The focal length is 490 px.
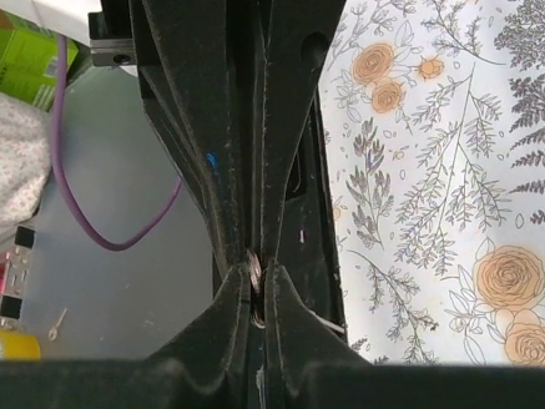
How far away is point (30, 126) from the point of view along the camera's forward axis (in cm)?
73.6

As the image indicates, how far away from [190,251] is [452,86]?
0.28 metres

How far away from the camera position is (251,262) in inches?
5.89

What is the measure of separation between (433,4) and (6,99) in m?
0.62

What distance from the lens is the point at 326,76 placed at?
45.1 cm

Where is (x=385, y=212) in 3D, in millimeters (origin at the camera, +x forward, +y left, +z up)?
(361, -83, -6)

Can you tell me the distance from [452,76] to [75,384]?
37.9 cm

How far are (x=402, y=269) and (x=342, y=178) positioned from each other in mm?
95

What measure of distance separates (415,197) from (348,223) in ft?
0.18

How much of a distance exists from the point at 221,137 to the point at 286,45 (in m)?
0.03

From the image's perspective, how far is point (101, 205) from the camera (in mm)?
635

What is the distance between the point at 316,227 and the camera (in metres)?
0.40

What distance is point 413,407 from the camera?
1.28 inches

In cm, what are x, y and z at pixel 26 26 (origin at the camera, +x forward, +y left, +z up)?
(77.4, 39.2, 28.4)

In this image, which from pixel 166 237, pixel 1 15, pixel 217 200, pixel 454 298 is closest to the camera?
pixel 217 200

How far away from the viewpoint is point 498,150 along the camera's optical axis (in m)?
0.32

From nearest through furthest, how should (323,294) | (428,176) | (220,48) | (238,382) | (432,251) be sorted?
1. (238,382)
2. (220,48)
3. (432,251)
4. (428,176)
5. (323,294)

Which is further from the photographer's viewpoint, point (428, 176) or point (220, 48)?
point (428, 176)

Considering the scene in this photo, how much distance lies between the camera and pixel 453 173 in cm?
33.8

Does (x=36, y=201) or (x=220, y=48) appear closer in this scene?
(x=220, y=48)

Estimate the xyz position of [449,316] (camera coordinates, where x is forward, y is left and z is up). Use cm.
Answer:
(30.6, -11.1, -7.0)

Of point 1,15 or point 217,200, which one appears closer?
point 217,200

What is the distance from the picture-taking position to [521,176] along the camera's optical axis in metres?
0.31
